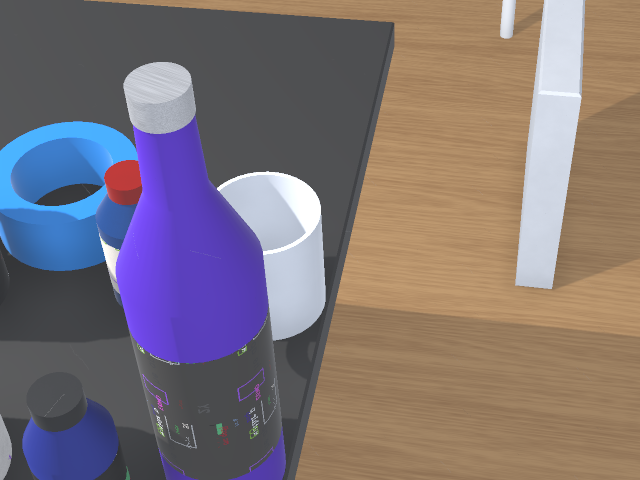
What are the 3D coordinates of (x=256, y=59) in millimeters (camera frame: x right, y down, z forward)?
(-56, -161, 1015)

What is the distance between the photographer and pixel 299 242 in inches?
28.83

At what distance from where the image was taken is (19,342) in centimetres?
79.6

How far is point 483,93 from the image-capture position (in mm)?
2361

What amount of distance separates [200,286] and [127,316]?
0.056 meters

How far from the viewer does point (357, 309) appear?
1.961m

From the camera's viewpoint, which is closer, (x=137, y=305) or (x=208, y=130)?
(x=137, y=305)

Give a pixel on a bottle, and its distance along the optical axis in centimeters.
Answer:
(70, 433), 61.0 centimeters

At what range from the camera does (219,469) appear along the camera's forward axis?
0.655m

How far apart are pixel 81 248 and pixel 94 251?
1.1 cm

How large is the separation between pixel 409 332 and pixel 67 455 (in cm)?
133.9

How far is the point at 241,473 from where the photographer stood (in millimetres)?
663

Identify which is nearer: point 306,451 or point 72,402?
point 72,402

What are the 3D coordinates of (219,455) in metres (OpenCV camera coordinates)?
(-0.057, 0.122, 0.645)

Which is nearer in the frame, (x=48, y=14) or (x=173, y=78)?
(x=173, y=78)

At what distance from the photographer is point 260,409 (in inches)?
25.09

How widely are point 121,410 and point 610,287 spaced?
137.6 cm

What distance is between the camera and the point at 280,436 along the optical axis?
0.685 m
